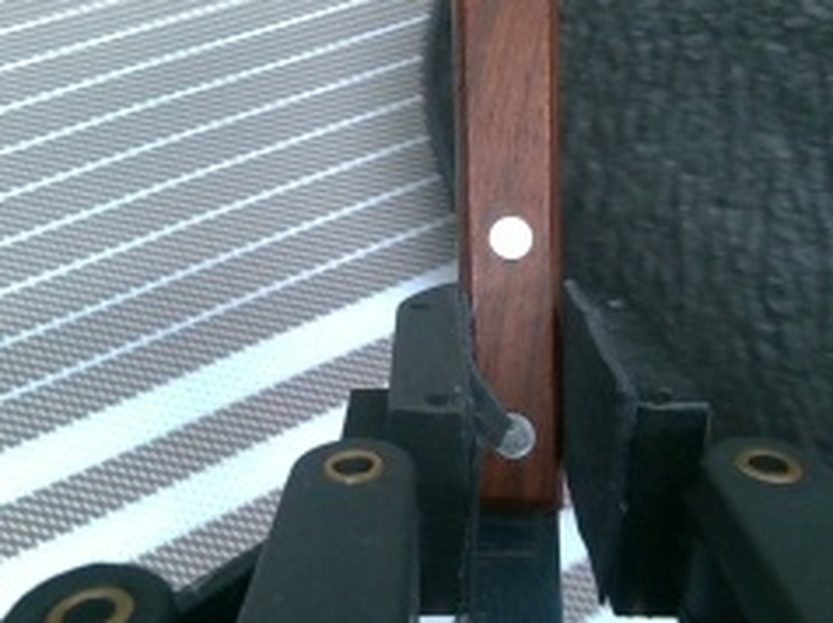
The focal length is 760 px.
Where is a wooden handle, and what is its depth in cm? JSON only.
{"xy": [505, 106], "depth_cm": 10.5}
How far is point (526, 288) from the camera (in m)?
0.10
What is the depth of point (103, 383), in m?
0.17
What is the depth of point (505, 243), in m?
0.10
